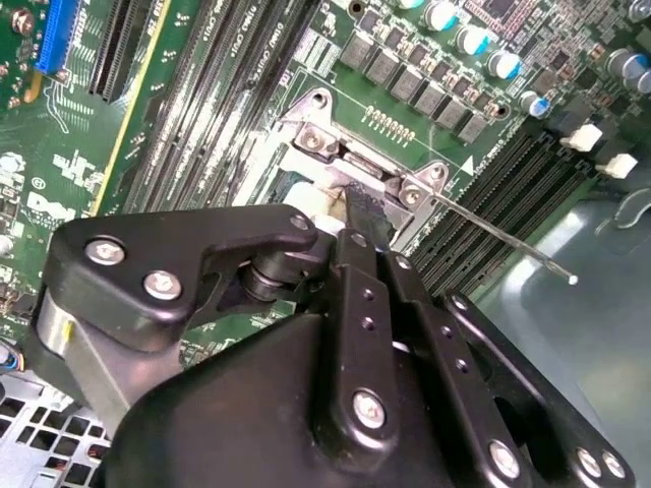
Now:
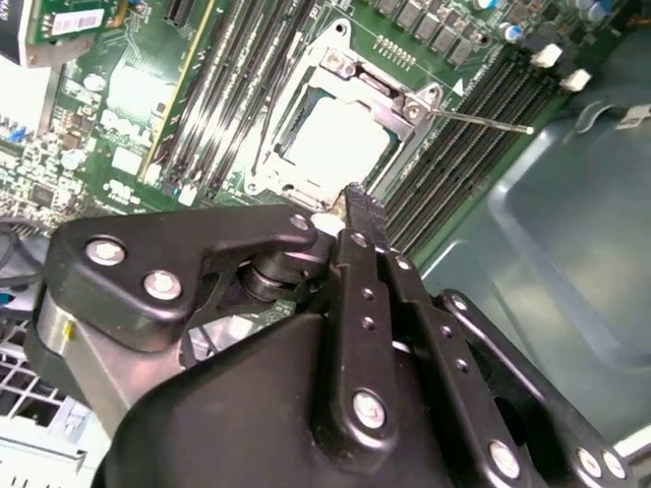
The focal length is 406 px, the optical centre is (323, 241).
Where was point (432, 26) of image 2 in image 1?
[436, 99]
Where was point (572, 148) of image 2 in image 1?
[608, 244]
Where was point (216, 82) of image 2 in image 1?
[164, 162]
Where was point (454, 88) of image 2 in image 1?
[462, 167]
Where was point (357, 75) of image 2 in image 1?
[341, 155]
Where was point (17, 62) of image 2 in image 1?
out of view
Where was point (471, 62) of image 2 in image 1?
[484, 138]
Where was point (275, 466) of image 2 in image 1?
on the gripper
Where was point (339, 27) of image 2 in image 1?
[317, 97]
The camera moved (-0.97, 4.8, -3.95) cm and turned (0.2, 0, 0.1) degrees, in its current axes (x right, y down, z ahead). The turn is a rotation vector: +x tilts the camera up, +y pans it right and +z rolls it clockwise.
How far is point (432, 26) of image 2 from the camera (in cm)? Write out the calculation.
Same point in image 1: (436, 99)
Lens distortion: small
Without the rotation = (436, 99) rotated by (-0.2, 0, -0.1) degrees = (436, 100)
Disparity in y = 100 - 26 = 74 px
Pixels from centre = 100 - 241 = -141 px
Depth = (focal length × move down - pixels from centre × move ahead) / disparity = (406 × 4.8 - (-141) × (-3.95)) / 74 = (1948.8 - 556.95) / 74 = 1391.85 / 74 = 18.8 cm
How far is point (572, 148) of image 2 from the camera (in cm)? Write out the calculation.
Same point in image 1: (608, 244)
Lens distortion: small
Without the rotation = (608, 244) rotated by (-0.2, 0, -0.1) degrees = (608, 245)
Disparity in y = 245 - 148 = 97 px
Pixels from centre = 245 - 241 = 4 px
Depth = (focal length × move down - pixels from centre × move ahead) / disparity = (406 × 4.8 - 4 × (-3.95)) / 97 = (1948.8 - (-15.8)) / 97 = 1964.6 / 97 = 20.3 cm
